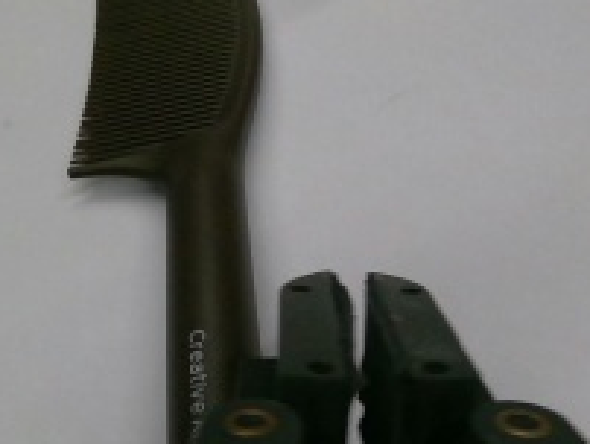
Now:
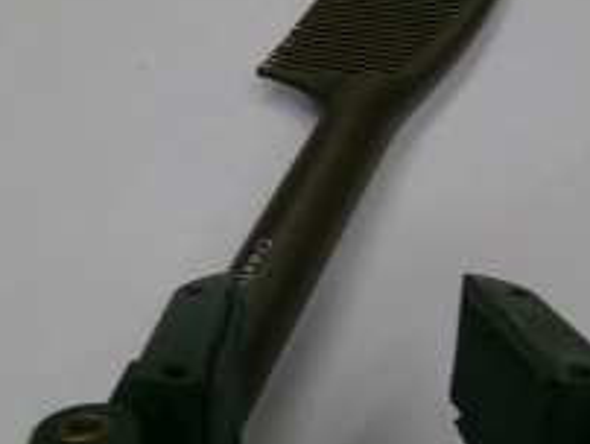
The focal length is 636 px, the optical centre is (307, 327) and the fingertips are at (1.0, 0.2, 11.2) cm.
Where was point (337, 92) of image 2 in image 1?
[169, 162]
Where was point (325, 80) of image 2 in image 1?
[147, 156]
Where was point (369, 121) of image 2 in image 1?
[222, 174]
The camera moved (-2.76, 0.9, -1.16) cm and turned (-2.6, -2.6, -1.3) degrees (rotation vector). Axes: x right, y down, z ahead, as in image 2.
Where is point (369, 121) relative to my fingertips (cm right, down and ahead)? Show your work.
Match in image 1: (222, 174)
Lens distortion: small
Without the rotation = (222, 174) rotated by (2.6, 2.6, 1.3) degrees = (254, 142)
Shift in x = 254 - 369 = -115 px
Pixels from centre = 254 - 307 = -53 px
Depth = (focal length × move right - pixels from centre × move ahead) / shift = (636 × (-2.76) - (-53) × (-1.16)) / (-115) = (-1755.36 - 61.48) / (-115) = -1816.84 / (-115) = 15.8 cm
Right of the camera = (x - centre x) × depth / focal length = (369 - 307) × 15.8 / 636 = 1.5 cm
Down from the camera = (y - centre y) × depth / focal length = (121 - 327) × 15.8 / 636 = -5.1 cm
Offset = (right, down, depth) - fingertips = (1.5, -5.1, 15.8) - (1.0, 0.2, 11.2) = (0.5, -5.3, 4.6) cm
Is that point where the fingertips would close? no
